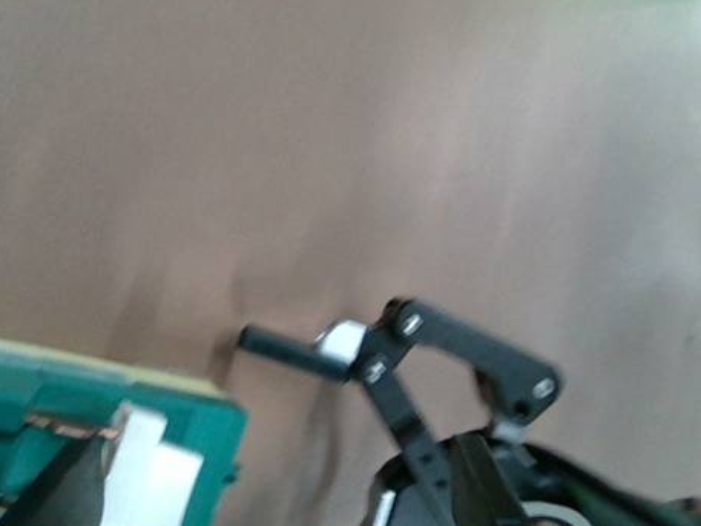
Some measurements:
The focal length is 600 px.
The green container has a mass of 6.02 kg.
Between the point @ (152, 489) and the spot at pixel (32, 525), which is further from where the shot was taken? point @ (152, 489)
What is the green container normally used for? holding or storing things
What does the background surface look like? plain, smooth, brownish-grey
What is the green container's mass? 6.02 kg
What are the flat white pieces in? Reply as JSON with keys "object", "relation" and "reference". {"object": "flat white pieces", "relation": "in", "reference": "green container"}
